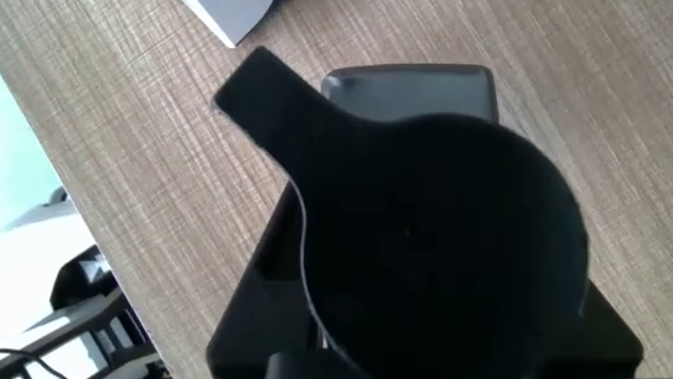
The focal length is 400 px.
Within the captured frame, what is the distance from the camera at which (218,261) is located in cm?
18.6

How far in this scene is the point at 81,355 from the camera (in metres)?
0.69

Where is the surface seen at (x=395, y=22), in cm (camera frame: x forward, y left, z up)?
(17.2, -2.6, 7.3)

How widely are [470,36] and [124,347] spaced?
0.75m

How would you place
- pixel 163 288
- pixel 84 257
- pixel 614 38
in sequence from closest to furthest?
pixel 614 38 → pixel 163 288 → pixel 84 257

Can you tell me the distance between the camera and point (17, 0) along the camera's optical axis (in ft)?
0.64

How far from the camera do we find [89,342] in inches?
27.40

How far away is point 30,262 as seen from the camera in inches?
30.23

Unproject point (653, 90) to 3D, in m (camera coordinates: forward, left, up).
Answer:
(0.159, -0.133, 0.042)

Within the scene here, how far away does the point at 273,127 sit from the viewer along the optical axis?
0.209 feet

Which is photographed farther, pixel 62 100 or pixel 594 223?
pixel 62 100

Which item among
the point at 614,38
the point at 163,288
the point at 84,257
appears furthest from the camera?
the point at 84,257

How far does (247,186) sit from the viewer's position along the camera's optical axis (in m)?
0.18

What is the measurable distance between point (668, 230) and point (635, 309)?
3.6 cm

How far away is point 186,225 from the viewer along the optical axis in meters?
0.19

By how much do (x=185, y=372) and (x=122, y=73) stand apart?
14.2 centimetres

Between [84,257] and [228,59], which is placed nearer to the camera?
[228,59]

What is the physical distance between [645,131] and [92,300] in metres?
0.81

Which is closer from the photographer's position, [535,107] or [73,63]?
[535,107]

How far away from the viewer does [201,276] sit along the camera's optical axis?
0.19 meters

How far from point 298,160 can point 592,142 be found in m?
0.15

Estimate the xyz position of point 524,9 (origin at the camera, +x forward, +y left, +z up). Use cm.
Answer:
(16.5, -8.1, 7.7)

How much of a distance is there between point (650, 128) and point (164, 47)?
21.6cm
